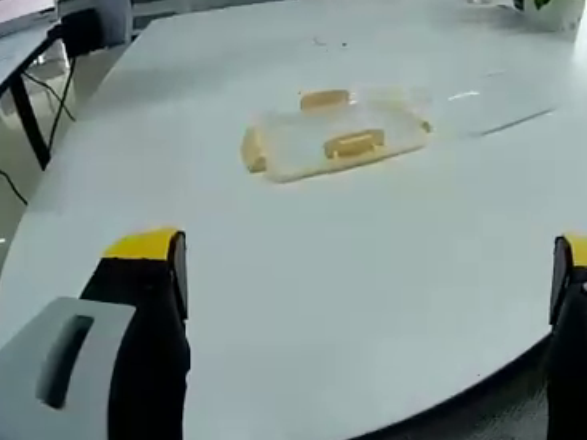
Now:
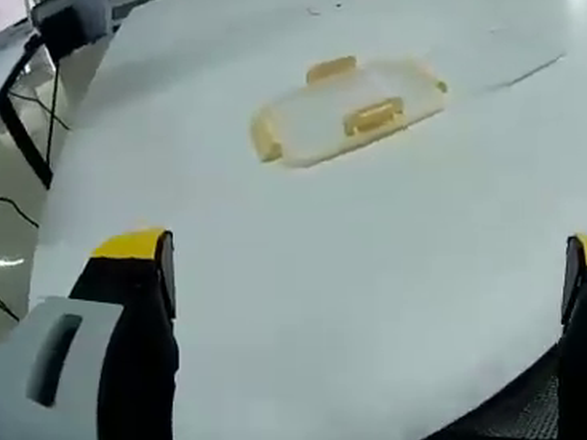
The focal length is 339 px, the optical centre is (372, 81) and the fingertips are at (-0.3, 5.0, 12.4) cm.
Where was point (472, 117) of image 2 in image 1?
[451, 157]
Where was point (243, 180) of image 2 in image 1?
[230, 187]
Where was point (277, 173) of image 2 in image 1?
[261, 185]
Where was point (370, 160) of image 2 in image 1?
[349, 184]
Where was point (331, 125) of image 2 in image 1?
[315, 149]
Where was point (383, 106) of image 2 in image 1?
[362, 136]
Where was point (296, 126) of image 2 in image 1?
[282, 145]
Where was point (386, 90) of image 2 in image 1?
[370, 123]
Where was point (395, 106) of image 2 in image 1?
[375, 138]
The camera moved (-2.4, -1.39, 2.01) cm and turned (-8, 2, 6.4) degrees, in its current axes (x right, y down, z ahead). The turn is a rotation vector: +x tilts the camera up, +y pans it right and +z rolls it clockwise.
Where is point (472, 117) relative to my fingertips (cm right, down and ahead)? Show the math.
Same point in image 1: (451, 157)
Lens distortion: small
Corrected for the turn = (451, 157) rotated by (8, -2, -6.4) degrees = (442, 100)
Shift in x = 442 − 472 = -30 px
Pixels from centre = 442 − 372 = 70 px
Depth = (focal length × move right − pixels from centre × move ahead) ÷ shift = (339 × (-2.4) − 70 × 2.01) ÷ (-30) = (-813.6 − 140.7) ÷ (-30) = -954.3 ÷ (-30) = 31.8 cm
Right of the camera ≈ 9.7 cm
Down from the camera ≈ 3.5 cm
Offset = (right, down, depth) − fingertips = (9.7, 3.5, 31.8) − (-0.3, 5.0, 12.4) = (10.0, -1.5, 19.4) cm
Between the fingers? no
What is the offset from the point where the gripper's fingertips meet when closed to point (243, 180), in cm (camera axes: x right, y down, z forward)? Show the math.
Same point in image 1: (230, 187)
Lens distortion: too large to triangulate
Depth ≈ 27.1 cm
Right of the camera ≈ -11.1 cm
Down from the camera ≈ 8.6 cm
Offset = (right, down, depth) − fingertips = (-11.1, 8.6, 27.1) − (-0.3, 5.0, 12.4) = (-10.8, 3.6, 14.7) cm
Between the fingers? no
